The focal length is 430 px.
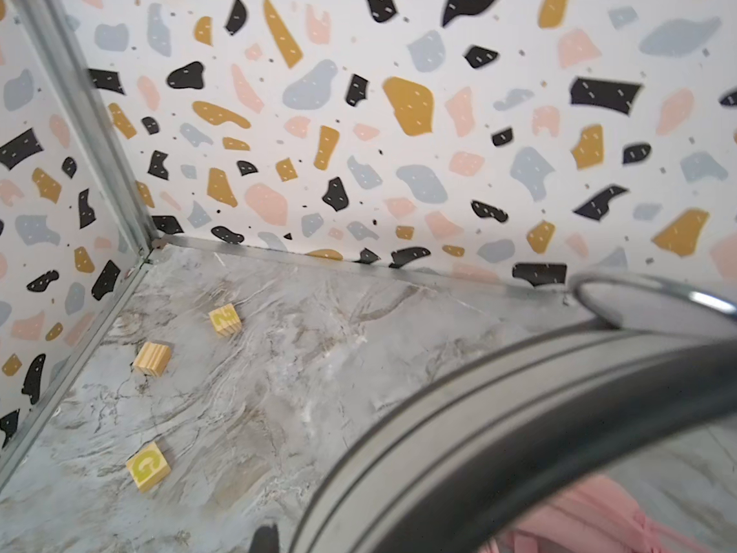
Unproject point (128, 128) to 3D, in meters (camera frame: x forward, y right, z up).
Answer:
(0.502, -0.295, 0.169)

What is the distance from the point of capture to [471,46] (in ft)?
1.312

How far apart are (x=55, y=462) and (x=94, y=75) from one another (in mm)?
391

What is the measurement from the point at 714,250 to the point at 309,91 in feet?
1.402

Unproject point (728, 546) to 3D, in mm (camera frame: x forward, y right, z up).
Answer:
(361, 265, -191)

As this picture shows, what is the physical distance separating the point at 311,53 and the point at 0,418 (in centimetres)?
48.7

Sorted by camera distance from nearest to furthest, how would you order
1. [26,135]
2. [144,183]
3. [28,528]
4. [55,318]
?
[28,528], [26,135], [55,318], [144,183]

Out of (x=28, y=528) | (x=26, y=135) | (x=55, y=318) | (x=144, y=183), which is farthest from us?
(x=144, y=183)

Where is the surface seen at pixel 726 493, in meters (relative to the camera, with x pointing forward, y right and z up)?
(0.388, 0.281, -0.164)

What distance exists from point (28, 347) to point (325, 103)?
0.419m

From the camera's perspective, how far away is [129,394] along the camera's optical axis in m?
0.418

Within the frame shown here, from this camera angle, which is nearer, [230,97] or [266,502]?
[266,502]

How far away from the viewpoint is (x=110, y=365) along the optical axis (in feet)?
1.442

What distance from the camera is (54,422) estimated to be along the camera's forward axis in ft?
1.291

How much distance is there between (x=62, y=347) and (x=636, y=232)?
66.3 centimetres

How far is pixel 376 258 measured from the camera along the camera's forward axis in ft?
1.885

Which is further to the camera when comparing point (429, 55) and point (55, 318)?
point (55, 318)

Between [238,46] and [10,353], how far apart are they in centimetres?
39.1

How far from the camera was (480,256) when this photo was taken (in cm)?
54.6

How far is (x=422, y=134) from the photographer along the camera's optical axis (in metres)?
0.458

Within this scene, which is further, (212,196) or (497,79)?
(212,196)

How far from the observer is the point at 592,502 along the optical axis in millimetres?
282

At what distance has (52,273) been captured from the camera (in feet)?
1.530
